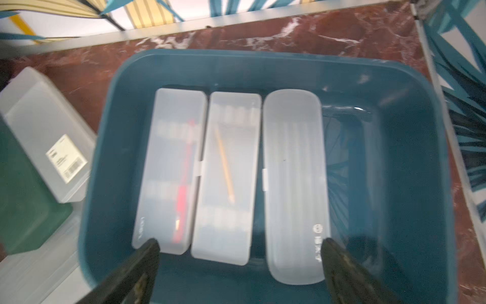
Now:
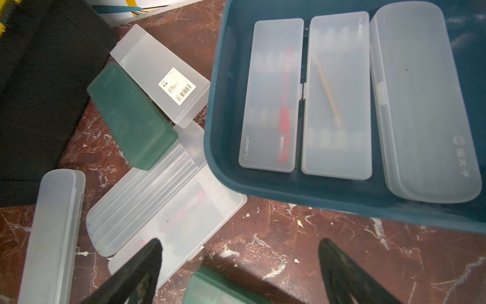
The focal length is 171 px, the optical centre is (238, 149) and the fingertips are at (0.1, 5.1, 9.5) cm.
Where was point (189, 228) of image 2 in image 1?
out of view
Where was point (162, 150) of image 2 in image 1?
[48, 231]
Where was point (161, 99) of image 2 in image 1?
[47, 173]
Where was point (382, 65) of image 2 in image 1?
[266, 153]
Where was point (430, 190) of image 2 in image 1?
[292, 274]
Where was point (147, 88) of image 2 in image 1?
[33, 155]
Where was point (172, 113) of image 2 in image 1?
[58, 191]
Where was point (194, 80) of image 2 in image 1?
[87, 153]
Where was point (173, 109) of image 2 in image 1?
[60, 187]
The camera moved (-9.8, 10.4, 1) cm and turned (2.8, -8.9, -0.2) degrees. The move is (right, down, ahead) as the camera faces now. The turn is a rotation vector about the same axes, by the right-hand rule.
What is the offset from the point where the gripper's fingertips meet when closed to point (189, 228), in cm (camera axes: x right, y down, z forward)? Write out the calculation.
Same point in image 1: out of view, so can't triangulate
Depth: about 21.6 cm
Right of the camera: about -6.2 cm
Down from the camera: about 9.3 cm
From the fingertips = (right, down, depth) - fingertips = (-6.2, 9.3, 21.6) - (0.1, 5.1, 9.5) = (-6.3, 4.2, 12.1) cm
Between the fingers? no
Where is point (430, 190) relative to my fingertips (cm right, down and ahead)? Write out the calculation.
Same point in image 1: (292, 274)
Lens distortion: small, but non-square pixels can throw off triangulation
Depth: about 16.7 cm
Right of the camera: about 18.8 cm
Down from the camera: about 3.8 cm
From the fingertips = (right, down, depth) - fingertips = (18.8, 3.8, 16.7) - (0.1, 5.1, 9.5) = (18.7, -1.3, 7.2) cm
Between the fingers? no
